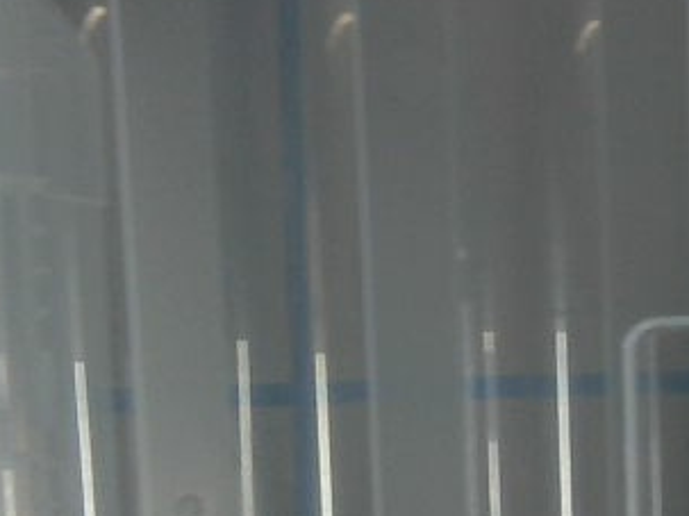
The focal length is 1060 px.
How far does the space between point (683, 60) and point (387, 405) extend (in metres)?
0.195

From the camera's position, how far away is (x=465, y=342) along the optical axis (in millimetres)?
455

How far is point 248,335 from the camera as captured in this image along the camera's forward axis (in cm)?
46.7

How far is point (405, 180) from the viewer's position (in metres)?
0.459

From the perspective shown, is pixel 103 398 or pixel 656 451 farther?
pixel 103 398

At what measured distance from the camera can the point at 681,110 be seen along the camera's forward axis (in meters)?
0.444

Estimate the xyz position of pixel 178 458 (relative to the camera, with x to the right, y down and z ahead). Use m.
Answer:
(-0.072, 0.088, 0.471)

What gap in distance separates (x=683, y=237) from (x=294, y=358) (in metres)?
0.176

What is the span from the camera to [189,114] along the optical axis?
0.470 meters

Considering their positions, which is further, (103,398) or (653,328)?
(103,398)

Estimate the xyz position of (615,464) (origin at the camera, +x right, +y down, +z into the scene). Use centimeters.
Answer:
(11.7, 9.0, 44.7)

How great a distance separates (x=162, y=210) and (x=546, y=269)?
167 millimetres

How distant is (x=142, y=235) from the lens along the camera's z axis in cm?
47.3

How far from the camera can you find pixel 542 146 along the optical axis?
1.481 feet

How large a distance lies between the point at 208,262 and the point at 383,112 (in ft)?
0.325

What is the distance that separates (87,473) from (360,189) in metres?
0.172

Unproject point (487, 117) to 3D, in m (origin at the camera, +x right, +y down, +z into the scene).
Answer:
(0.061, -0.060, 0.454)

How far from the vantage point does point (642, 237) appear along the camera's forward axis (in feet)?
1.463

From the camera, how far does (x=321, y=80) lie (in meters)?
0.463

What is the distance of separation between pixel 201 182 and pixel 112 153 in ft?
0.129
